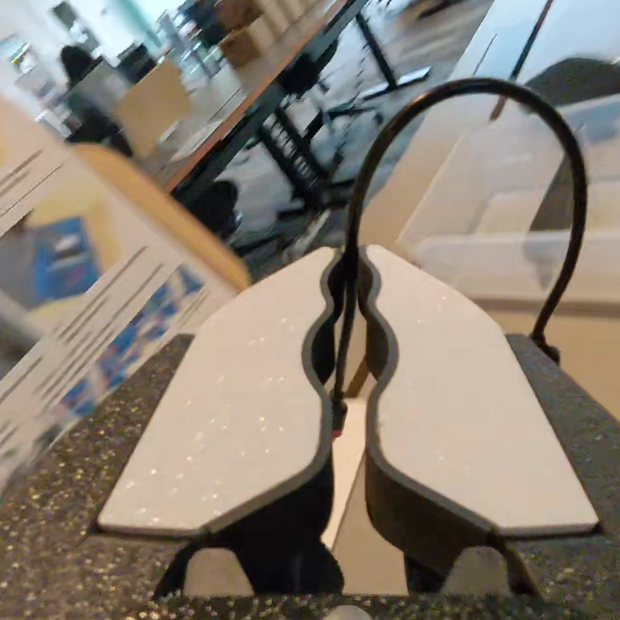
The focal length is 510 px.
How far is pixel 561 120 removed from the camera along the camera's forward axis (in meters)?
0.13

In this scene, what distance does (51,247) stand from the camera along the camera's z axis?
0.47 metres

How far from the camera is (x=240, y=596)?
0.06 m

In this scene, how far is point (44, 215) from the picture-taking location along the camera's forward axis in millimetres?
468

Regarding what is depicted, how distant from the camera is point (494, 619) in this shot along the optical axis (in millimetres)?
50

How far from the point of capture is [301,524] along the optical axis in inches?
2.88

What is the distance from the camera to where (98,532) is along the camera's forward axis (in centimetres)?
6.6

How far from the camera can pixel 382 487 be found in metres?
0.07
